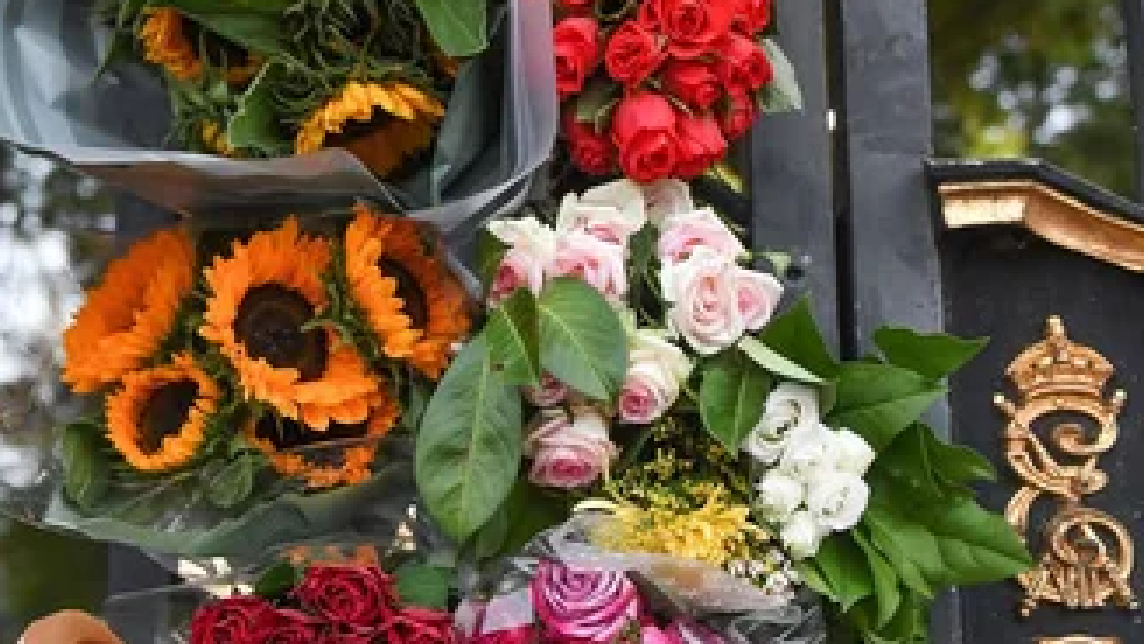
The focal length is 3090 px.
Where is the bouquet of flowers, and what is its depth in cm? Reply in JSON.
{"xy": [711, 432], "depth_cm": 147.8}
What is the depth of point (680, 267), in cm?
149.8
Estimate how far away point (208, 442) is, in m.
1.528
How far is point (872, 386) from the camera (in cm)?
150.5
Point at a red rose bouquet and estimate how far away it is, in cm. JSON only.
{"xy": [655, 57], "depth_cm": 152.4}
